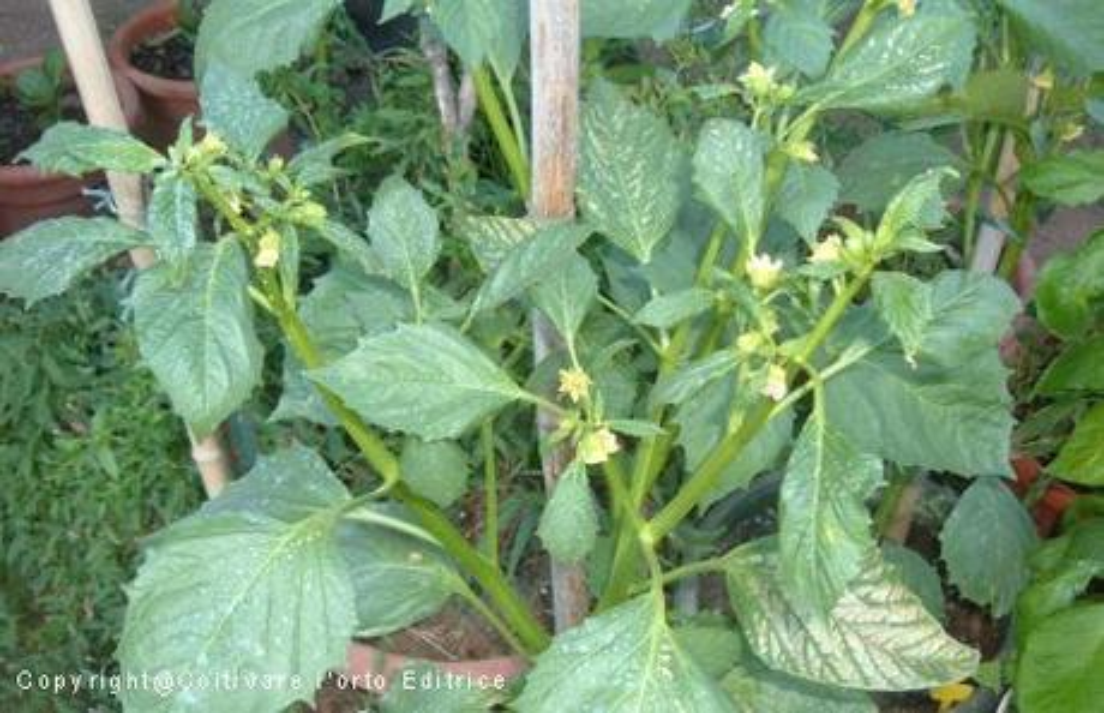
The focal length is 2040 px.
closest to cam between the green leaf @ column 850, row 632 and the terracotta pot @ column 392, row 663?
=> Looks like the green leaf.
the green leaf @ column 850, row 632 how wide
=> That'd be about 0.09 meters.
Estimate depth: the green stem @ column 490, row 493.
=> Roughly 1.54 meters from the viewpoint.
